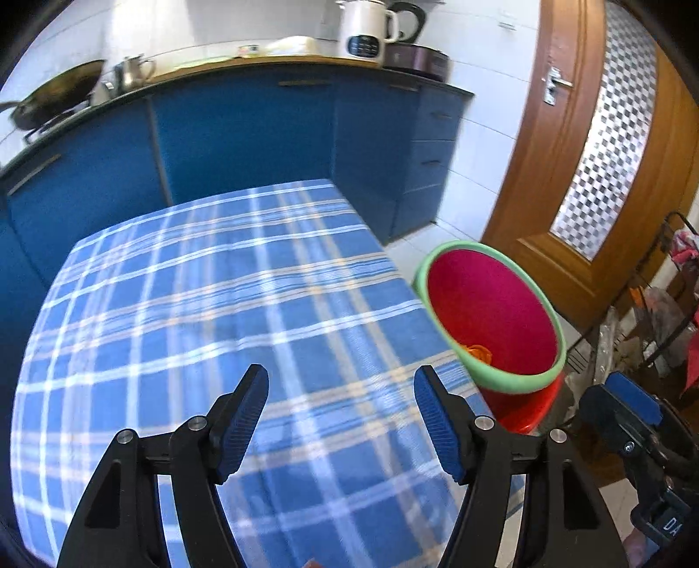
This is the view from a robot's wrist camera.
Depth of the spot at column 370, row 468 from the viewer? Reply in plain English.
7 in or so.

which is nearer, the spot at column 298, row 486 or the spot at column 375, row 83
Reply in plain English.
The spot at column 298, row 486.

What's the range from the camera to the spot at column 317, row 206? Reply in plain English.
I'd say 16 in.

